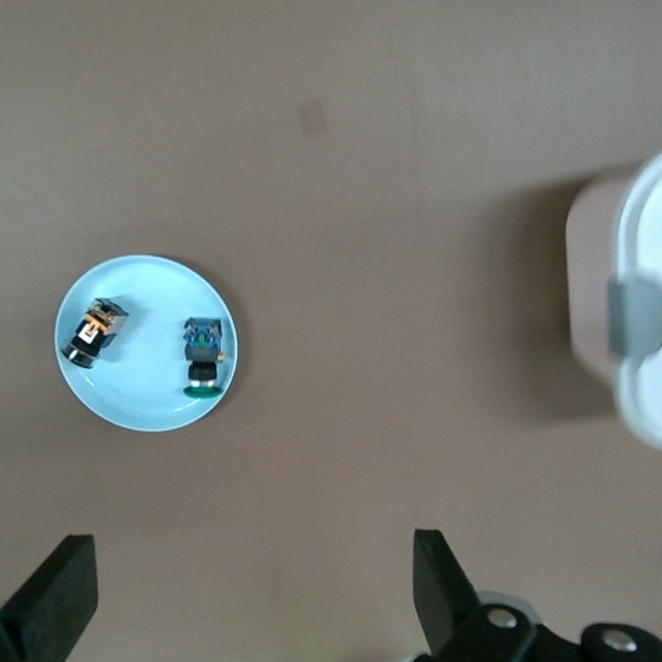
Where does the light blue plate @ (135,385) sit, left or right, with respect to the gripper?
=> Left, as far as I can tell.
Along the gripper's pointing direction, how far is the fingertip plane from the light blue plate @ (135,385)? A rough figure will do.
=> Estimated 0.41m.
